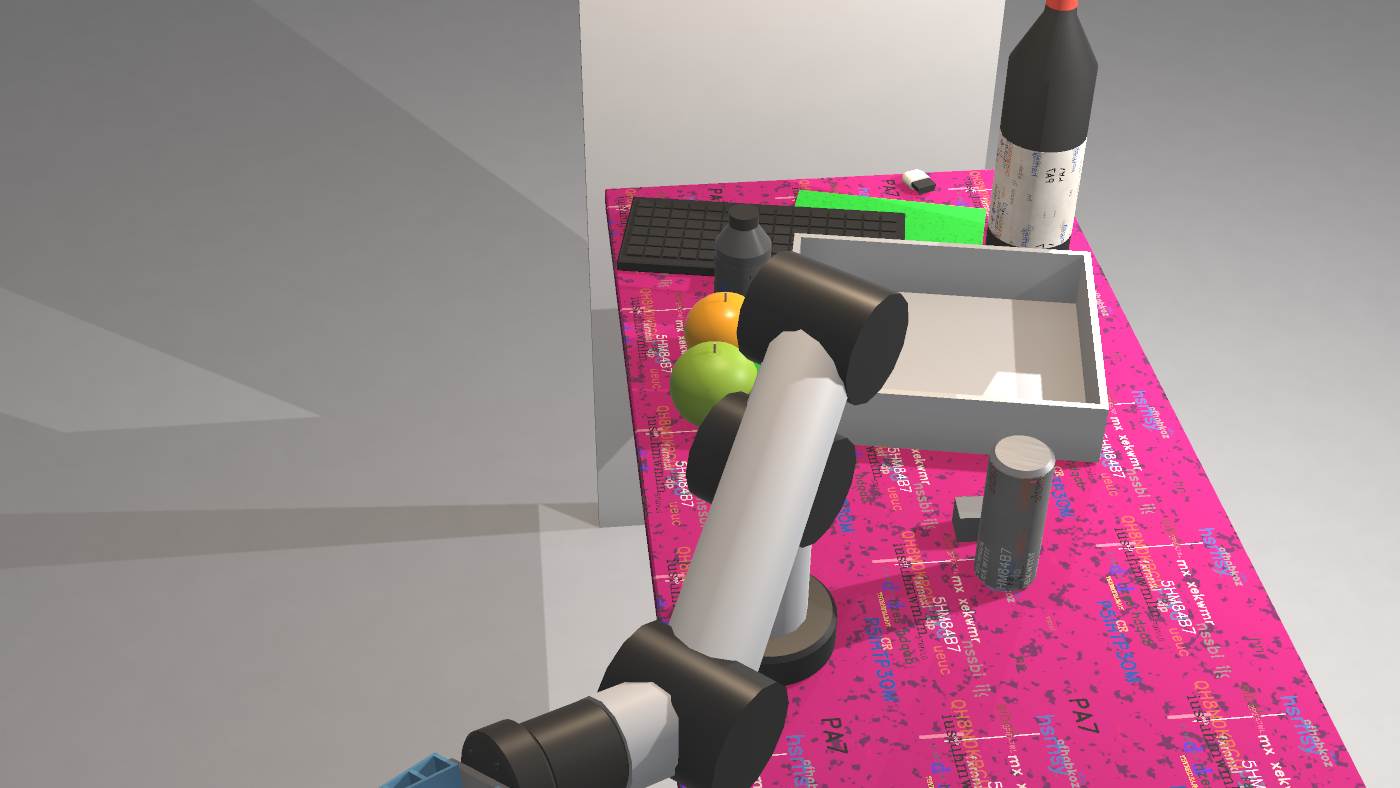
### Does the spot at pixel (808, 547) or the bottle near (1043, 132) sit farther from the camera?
the bottle near (1043, 132)

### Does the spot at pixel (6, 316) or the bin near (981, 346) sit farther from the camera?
the spot at pixel (6, 316)

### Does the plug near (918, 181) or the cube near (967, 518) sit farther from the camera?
the plug

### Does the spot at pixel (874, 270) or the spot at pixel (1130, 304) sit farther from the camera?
the spot at pixel (1130, 304)

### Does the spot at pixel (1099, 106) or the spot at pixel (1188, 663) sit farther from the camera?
the spot at pixel (1099, 106)

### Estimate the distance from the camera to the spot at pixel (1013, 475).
1.42 m

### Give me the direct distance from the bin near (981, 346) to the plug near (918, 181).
0.31 m

